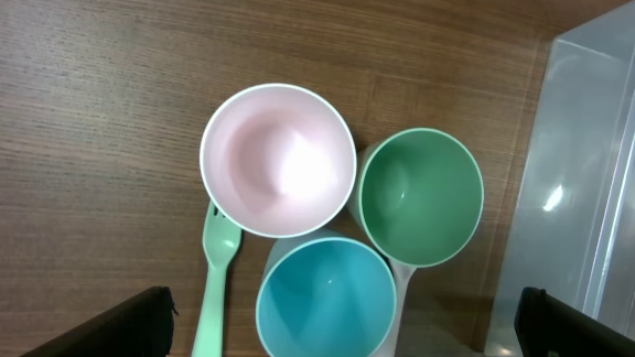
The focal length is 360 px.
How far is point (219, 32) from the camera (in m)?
0.241
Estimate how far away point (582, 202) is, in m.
0.245
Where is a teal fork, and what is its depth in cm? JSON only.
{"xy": [222, 231], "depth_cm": 24.6}
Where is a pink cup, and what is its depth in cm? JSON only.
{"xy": [278, 150], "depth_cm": 25.4}
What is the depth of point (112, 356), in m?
0.072
